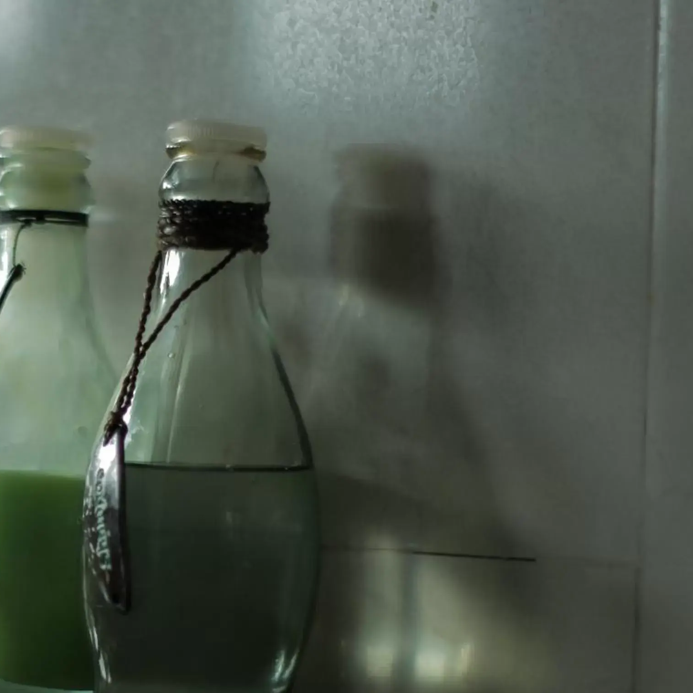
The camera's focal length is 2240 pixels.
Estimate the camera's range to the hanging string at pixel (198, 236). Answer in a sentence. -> The image puts the hanging string at pixel (198, 236) at a depth of 0.615 m.
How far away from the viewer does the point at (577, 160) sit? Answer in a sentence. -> From where the picture was taken, the point at (577, 160) is about 0.611 m away.
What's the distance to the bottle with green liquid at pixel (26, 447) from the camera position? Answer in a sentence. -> The range from the camera to the bottle with green liquid at pixel (26, 447) is 0.639 m.
